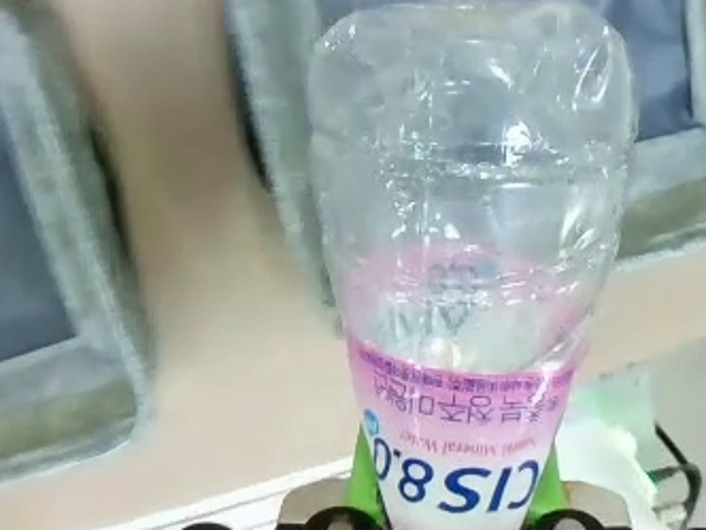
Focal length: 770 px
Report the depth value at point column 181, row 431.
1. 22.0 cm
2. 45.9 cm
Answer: 2
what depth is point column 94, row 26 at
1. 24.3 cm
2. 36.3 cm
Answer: 2
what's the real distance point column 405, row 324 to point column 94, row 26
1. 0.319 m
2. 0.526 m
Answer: 1
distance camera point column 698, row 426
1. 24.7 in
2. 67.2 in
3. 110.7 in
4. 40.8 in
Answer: 2
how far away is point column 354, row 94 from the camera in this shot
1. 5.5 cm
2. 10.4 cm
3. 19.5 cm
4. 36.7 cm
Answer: 2
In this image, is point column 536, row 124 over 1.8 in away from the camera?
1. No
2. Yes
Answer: 2
